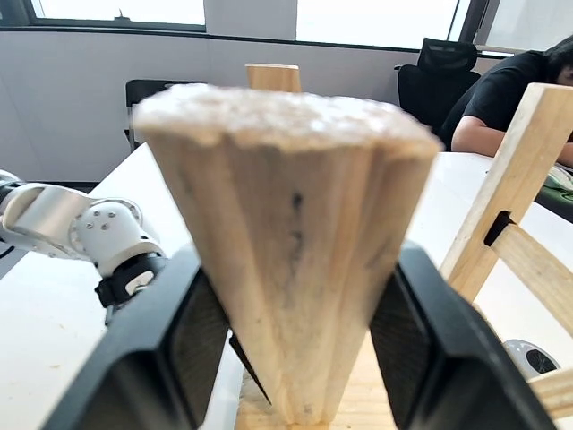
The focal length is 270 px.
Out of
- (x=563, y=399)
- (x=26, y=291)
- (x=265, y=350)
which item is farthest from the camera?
(x=26, y=291)

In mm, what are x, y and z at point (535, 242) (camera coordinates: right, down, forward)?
(131, 7, 145)

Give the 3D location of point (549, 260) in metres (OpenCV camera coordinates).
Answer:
(0.131, 0.016, 0.137)

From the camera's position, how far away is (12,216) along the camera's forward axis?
0.784ft

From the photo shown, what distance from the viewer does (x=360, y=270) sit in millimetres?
63

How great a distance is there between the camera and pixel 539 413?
43mm

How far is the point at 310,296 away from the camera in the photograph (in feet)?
0.218

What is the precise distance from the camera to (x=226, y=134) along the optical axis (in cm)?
4.8

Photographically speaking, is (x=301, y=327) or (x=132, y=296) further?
(x=132, y=296)

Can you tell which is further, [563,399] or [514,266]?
[514,266]

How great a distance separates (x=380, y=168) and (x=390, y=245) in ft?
0.061

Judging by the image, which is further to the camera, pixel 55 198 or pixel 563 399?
pixel 55 198

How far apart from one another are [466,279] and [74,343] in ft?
1.076

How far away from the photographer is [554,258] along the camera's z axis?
0.136 metres

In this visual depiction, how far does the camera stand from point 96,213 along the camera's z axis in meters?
0.252

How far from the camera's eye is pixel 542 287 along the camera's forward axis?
138mm

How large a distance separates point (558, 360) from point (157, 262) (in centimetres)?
35.9

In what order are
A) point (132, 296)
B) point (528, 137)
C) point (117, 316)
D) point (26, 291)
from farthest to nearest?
point (26, 291), point (132, 296), point (528, 137), point (117, 316)

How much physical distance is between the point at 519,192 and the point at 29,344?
395 millimetres

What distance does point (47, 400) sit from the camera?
20.4cm

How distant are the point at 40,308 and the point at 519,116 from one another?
0.417 m

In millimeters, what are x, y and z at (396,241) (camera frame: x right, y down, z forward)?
(24, 3, 60)

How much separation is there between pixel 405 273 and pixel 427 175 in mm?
23
